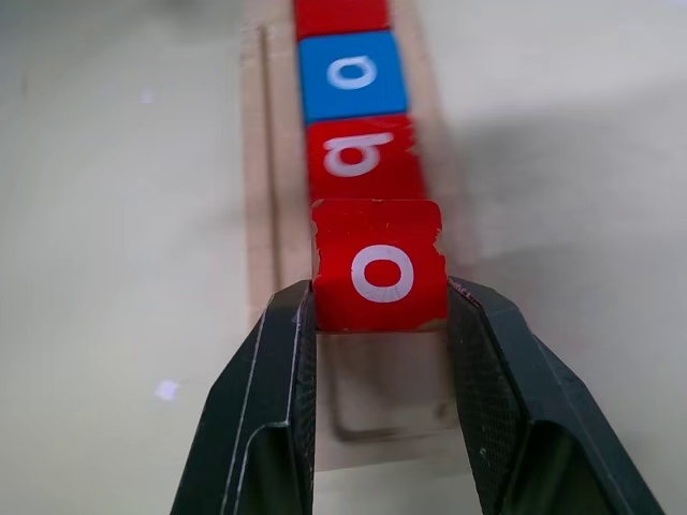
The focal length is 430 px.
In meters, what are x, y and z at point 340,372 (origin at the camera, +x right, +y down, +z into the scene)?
(0.001, 0.029, 0.107)

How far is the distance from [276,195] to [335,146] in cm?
2.2

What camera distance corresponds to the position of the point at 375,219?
0.102 m

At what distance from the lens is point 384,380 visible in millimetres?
105

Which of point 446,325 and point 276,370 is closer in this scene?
point 276,370

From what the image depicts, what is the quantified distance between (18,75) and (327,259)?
0.141 meters

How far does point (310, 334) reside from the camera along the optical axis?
86 millimetres

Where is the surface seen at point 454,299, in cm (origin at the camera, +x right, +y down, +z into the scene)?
(2.5, 0.9, 9.0)

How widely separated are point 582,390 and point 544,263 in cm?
5.8

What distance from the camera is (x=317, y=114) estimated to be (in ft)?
0.417

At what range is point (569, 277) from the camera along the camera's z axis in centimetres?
11.1

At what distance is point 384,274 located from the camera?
9.7cm

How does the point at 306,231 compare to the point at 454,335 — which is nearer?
the point at 454,335

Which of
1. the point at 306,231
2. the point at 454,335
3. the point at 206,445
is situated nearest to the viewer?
the point at 206,445

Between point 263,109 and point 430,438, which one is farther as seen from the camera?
point 263,109

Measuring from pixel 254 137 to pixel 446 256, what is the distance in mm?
68

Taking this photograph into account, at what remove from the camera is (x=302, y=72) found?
13.3cm

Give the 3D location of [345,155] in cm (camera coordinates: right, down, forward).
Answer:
(0.2, -2.9, 11.9)

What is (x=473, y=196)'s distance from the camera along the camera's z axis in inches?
4.76

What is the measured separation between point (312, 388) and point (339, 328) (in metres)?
0.019

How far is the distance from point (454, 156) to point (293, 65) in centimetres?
6.1

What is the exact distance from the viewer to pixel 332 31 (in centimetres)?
13.7

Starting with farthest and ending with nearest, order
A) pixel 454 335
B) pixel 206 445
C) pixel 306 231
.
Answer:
1. pixel 306 231
2. pixel 454 335
3. pixel 206 445
